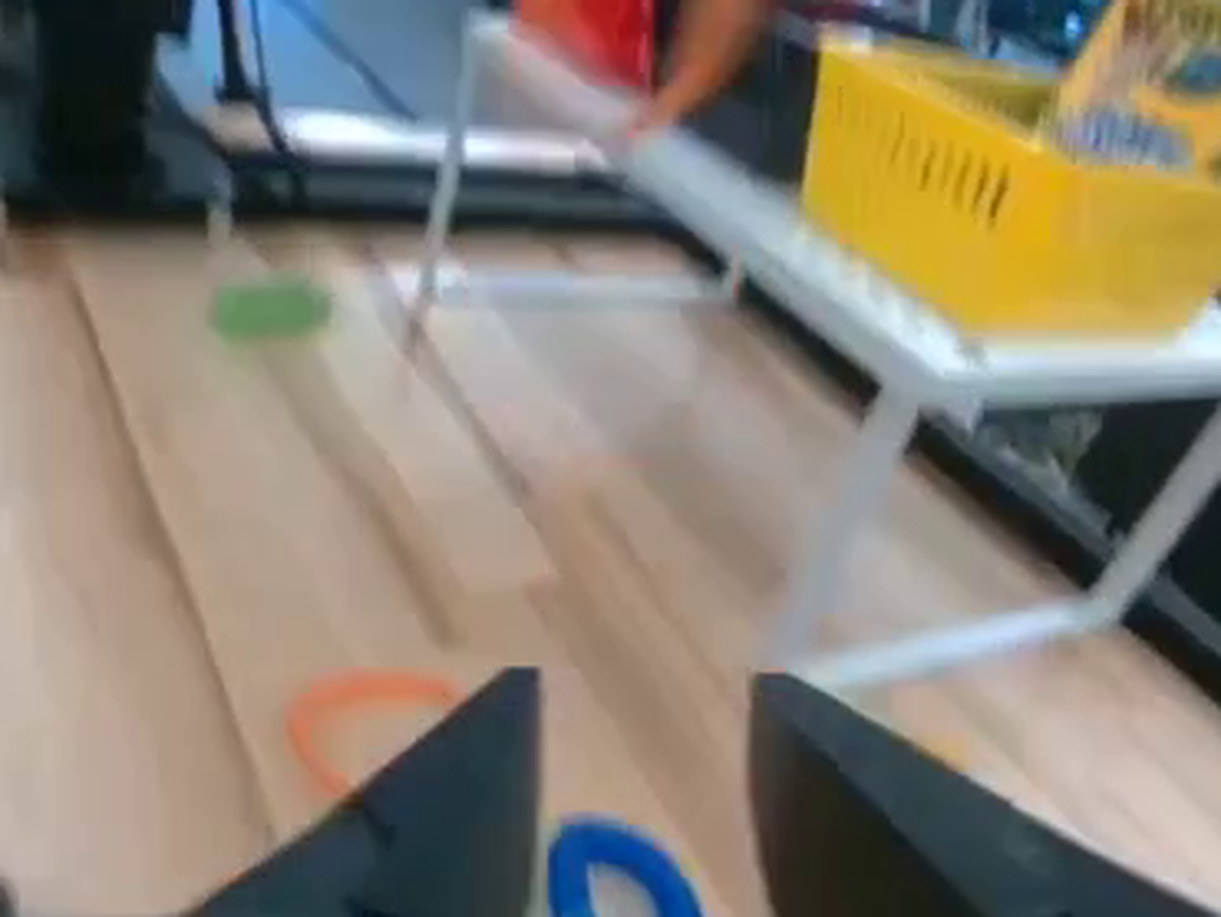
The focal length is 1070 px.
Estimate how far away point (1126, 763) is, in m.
0.404
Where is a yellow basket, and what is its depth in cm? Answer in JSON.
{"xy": [1047, 245], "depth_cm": 30.7}
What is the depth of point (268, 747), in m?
0.305
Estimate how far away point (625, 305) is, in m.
0.633
